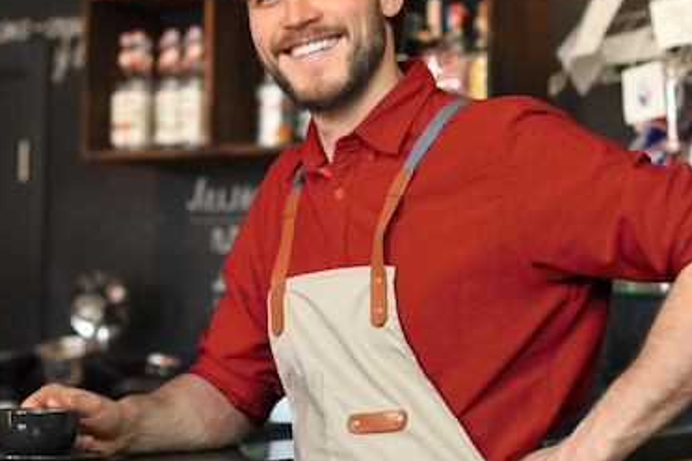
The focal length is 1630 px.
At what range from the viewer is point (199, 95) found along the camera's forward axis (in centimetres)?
454

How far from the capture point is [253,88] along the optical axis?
4.60m

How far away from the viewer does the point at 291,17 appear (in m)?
2.17

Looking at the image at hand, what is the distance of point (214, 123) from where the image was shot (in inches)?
175

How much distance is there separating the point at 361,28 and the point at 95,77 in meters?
2.64

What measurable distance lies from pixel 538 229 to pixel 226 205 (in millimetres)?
2933

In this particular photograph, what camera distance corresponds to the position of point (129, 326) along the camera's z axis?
16.3ft

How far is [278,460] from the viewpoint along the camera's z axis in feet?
7.06

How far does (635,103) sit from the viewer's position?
3.78 meters

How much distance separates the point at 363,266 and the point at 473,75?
202 cm

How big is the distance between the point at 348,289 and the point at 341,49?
1.14 feet

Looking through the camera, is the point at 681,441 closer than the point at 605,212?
No

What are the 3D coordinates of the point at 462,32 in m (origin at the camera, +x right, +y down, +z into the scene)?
(0.29, -0.50, 4.14)

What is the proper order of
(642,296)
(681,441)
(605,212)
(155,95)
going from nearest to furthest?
1. (605,212)
2. (681,441)
3. (642,296)
4. (155,95)

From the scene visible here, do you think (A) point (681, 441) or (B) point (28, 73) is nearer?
(A) point (681, 441)

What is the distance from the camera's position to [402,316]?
2004mm

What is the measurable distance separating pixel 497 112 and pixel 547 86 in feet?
6.97

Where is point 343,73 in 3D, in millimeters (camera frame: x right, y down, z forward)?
(-4, -208, 2164)

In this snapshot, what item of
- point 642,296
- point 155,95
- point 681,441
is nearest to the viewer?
point 681,441

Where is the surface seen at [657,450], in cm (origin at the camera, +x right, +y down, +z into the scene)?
(52, 36, 271)

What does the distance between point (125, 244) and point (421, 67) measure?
2.96 m

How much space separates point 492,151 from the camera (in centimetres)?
203
